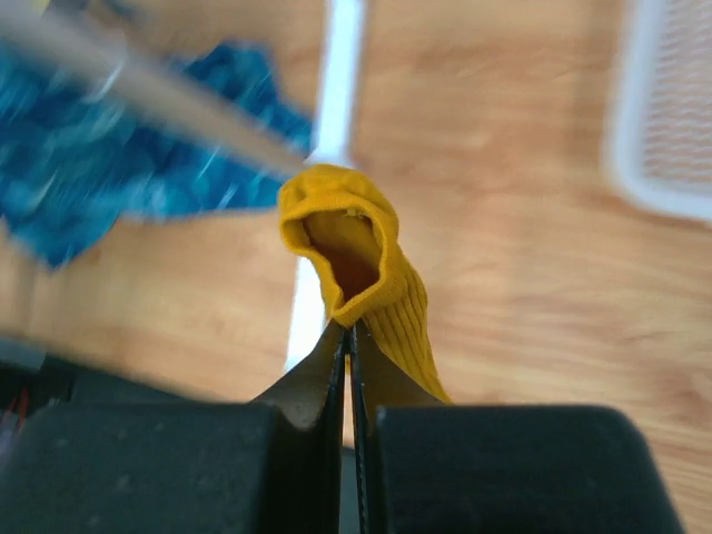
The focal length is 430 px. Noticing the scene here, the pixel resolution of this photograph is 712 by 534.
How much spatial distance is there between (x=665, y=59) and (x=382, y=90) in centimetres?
22.9

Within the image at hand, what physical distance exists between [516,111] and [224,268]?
0.315 meters

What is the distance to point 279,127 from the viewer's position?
0.419 meters

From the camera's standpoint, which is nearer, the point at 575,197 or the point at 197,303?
the point at 575,197

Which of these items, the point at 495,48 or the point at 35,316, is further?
the point at 35,316

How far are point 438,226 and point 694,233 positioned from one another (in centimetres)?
19.7

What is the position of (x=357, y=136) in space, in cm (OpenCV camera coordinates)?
(0.6, -12.3, 41.0)

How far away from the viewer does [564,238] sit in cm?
35.7

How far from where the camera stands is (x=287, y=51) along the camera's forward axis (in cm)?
43.5

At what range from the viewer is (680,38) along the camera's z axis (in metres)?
0.332

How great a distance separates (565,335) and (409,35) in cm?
30.3

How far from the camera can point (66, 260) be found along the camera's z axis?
495 millimetres

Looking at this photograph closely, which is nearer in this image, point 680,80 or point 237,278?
point 680,80

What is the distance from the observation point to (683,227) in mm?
334

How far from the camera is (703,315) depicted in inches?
12.92

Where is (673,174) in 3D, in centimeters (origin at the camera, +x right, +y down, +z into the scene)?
(24.8, -7.0, 32.7)

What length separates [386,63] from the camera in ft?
1.330

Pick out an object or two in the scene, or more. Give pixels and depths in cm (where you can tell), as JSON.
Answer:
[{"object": "mustard sock", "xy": [367, 279]}, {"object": "basket", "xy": [668, 134], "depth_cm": 33.0}, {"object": "blue cloth", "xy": [78, 179]}]
